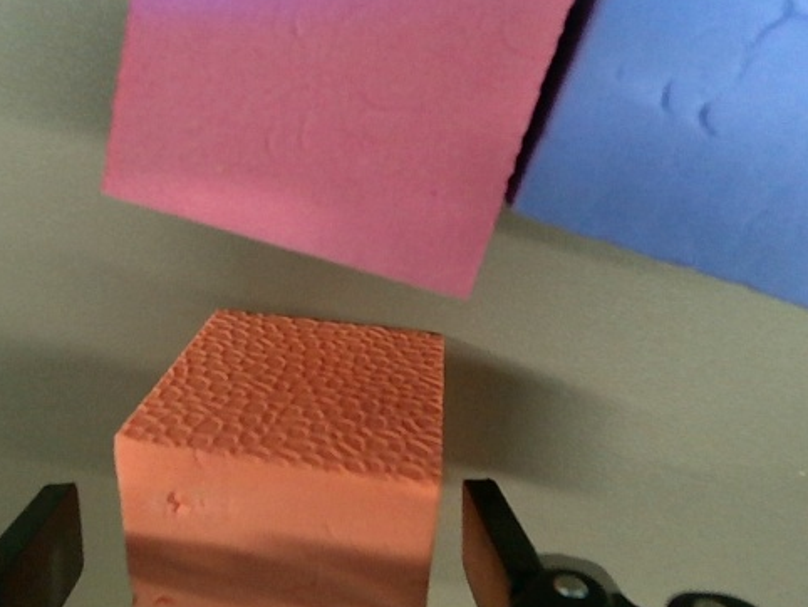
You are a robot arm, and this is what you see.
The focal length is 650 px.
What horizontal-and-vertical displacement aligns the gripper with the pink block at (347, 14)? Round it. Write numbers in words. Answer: Right: one centimetre, up: ten centimetres.
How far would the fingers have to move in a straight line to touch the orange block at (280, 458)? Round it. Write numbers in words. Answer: Six centimetres.
